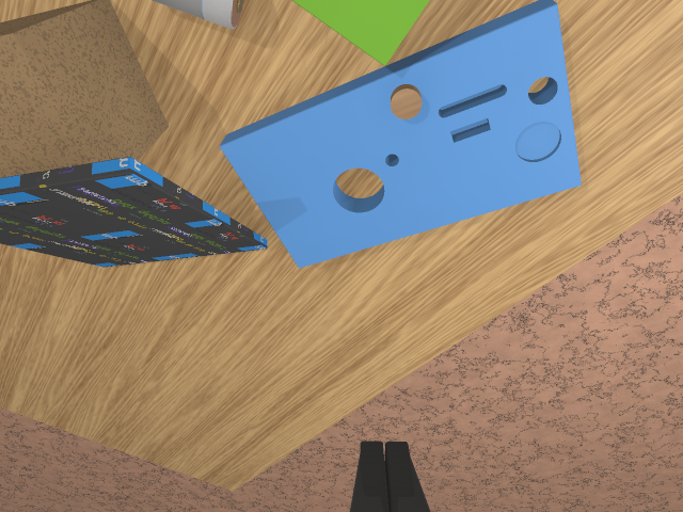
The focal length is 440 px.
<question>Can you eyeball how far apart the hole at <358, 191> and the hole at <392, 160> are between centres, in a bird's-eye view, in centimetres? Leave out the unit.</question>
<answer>3</answer>
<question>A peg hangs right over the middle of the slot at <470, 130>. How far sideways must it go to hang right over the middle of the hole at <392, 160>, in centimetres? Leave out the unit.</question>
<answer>5</answer>
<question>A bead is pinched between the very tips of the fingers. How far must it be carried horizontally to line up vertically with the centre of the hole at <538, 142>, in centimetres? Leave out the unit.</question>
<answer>9</answer>
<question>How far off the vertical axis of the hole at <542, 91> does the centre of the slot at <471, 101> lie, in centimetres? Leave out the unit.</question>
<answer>4</answer>
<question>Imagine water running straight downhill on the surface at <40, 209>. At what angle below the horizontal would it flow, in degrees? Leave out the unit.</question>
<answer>39</answer>
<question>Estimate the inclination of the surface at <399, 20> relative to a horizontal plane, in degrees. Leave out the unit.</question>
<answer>0</answer>
